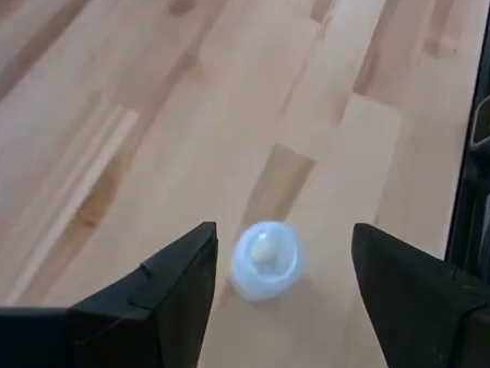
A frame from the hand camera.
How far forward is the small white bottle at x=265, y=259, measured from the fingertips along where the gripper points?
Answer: 40 mm
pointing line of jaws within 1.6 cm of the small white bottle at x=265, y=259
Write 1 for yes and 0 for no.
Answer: 0
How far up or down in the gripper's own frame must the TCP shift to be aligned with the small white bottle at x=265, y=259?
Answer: down: 33 mm
